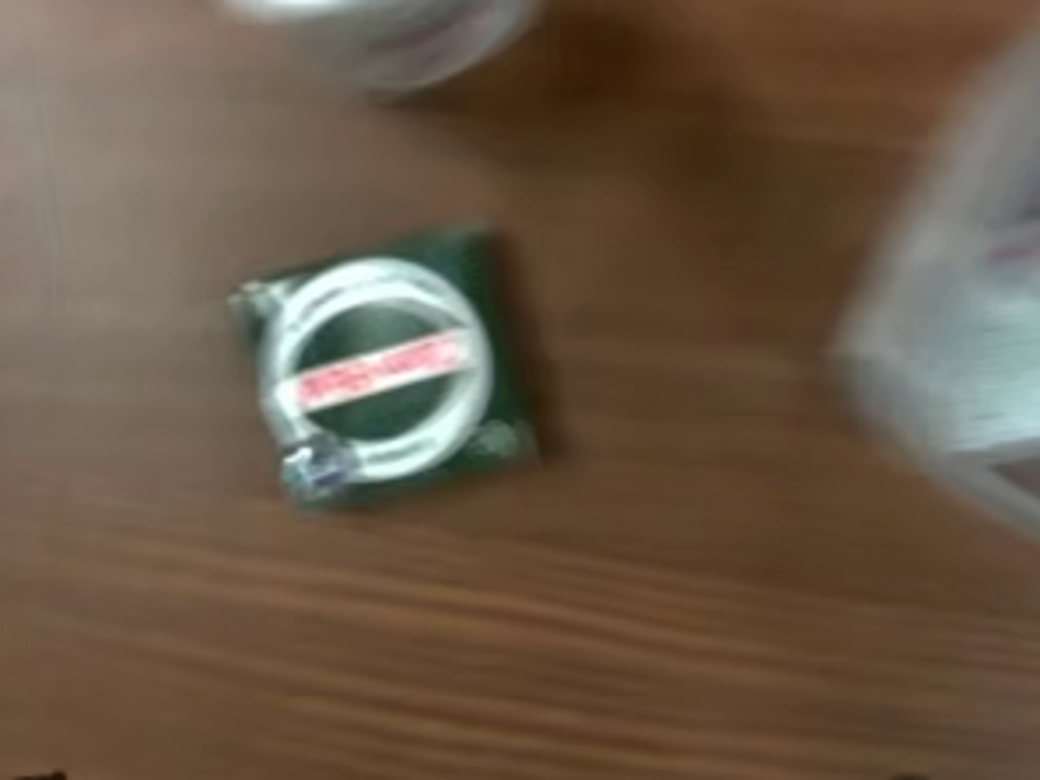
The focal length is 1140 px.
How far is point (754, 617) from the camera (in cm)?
31.9
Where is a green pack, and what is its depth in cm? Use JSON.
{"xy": [397, 410], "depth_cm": 29.4}
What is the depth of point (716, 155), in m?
0.309
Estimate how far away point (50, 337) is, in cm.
32.5
